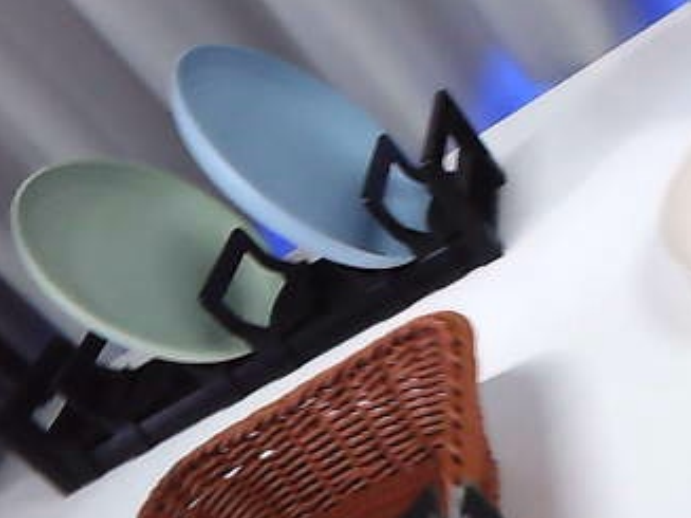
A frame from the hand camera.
<question>Depth estimate for pixel (265, 130), please.
1. 3.21 metres 2. 1.47 metres 3. 0.67 metres</question>
<answer>3</answer>
<question>Of pixel (472, 113) and pixel (345, 216), which has the smaller depth?
1. pixel (345, 216) 2. pixel (472, 113)</question>
<answer>1</answer>
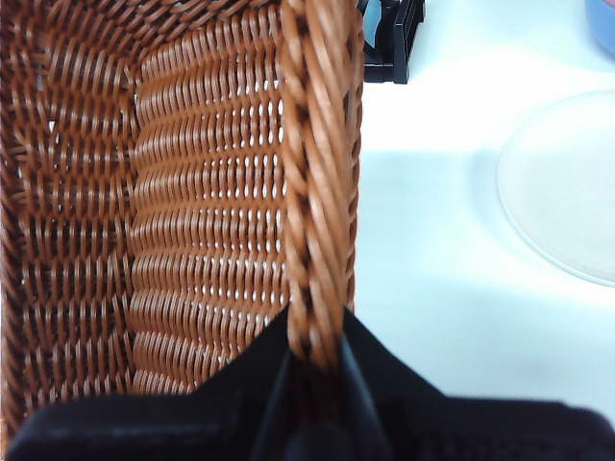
<question>Depth estimate for pixel (390, 61), please.
1. 0.27 metres 2. 0.51 metres</question>
<answer>2</answer>
<question>Of pixel (296, 52) and pixel (112, 98), which has the smaller depth?
1. pixel (296, 52) 2. pixel (112, 98)</question>
<answer>1</answer>
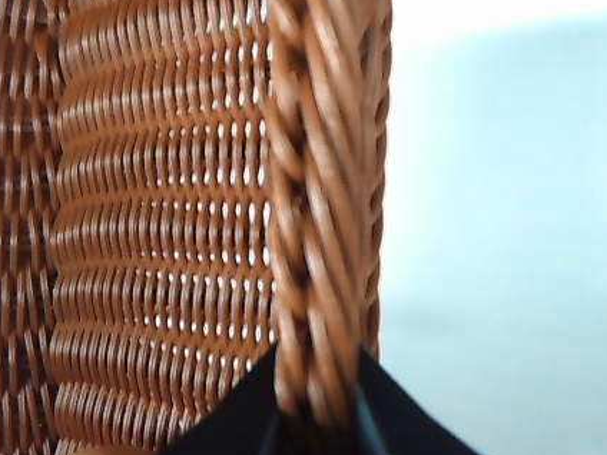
<question>Depth estimate for pixel (428, 404), please.
1. 0.11 metres 2. 0.34 metres 3. 0.19 metres</question>
<answer>2</answer>
<question>Of pixel (385, 23) and pixel (20, 285), which has the smaller depth?
1. pixel (20, 285) 2. pixel (385, 23)</question>
<answer>2</answer>
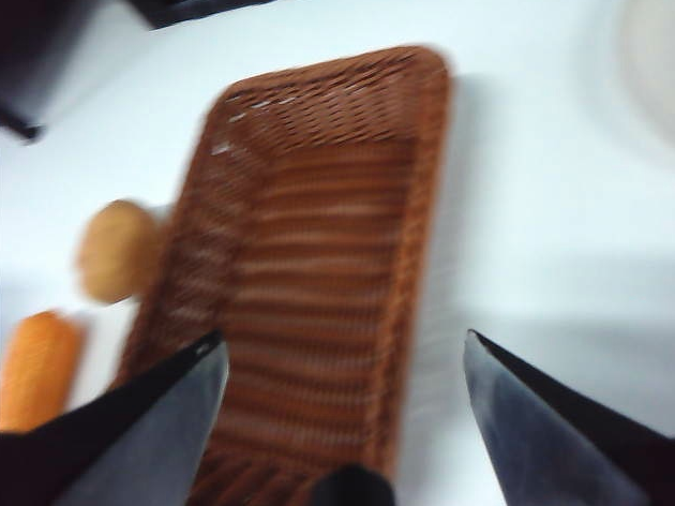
<question>Depth estimate for pixel (242, 234), please.
1. 1.72 metres 2. 0.39 metres 3. 0.82 metres</question>
<answer>2</answer>
<question>Of pixel (210, 322) and pixel (282, 35), which has the smaller depth?
1. pixel (282, 35) 2. pixel (210, 322)</question>
<answer>2</answer>
